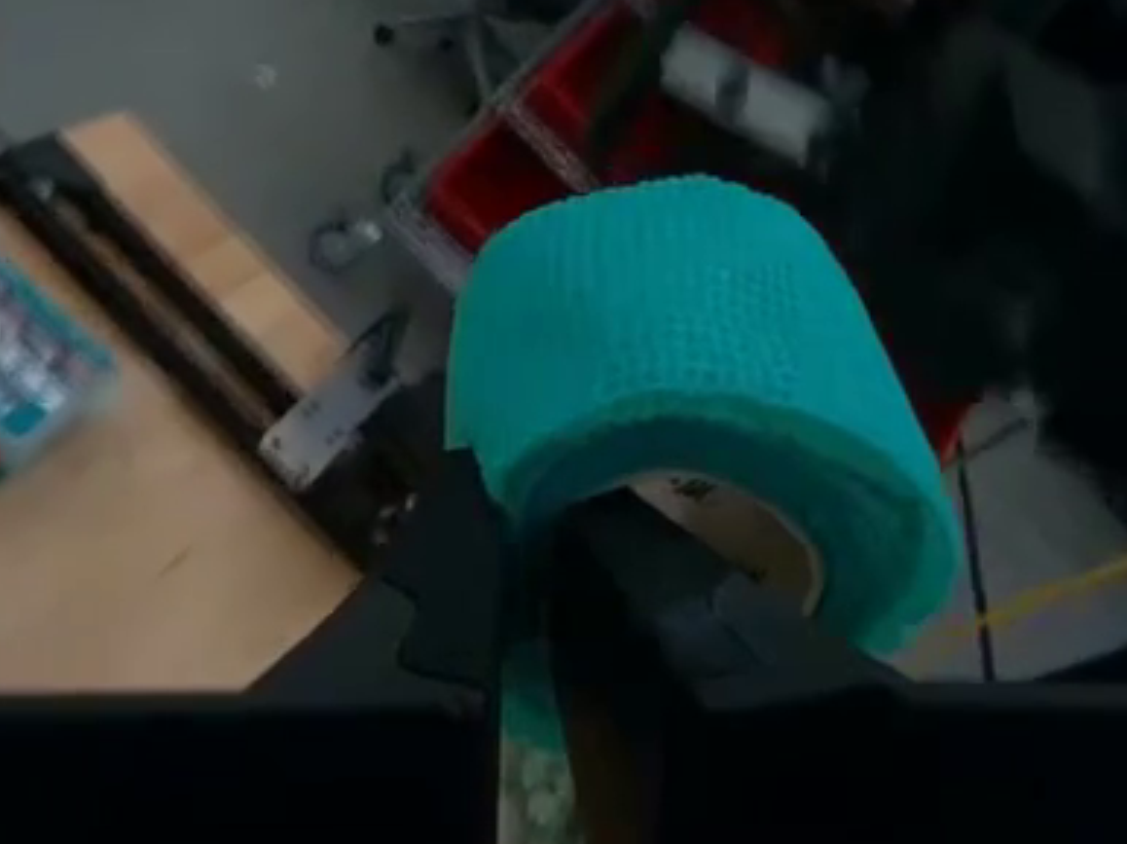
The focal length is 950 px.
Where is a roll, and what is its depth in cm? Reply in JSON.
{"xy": [670, 354], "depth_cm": 9.0}
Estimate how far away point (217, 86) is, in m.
2.323
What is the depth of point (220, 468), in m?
0.706
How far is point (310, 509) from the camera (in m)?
0.722
